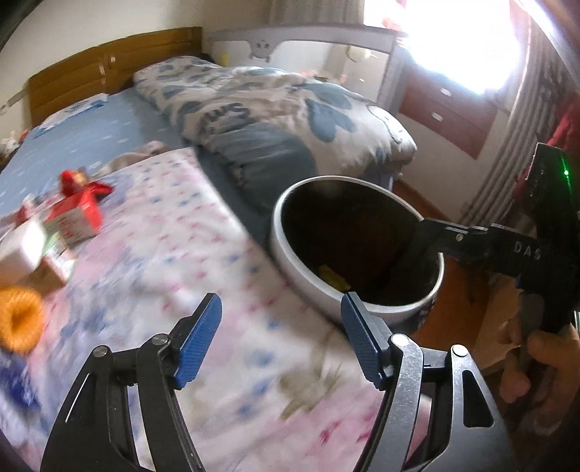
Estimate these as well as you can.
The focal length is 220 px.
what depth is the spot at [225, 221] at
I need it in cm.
Approx. 23.6 cm.

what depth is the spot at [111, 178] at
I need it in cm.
Approx. 27.7 cm.

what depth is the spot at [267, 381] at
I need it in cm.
Approx. 13.0 cm.

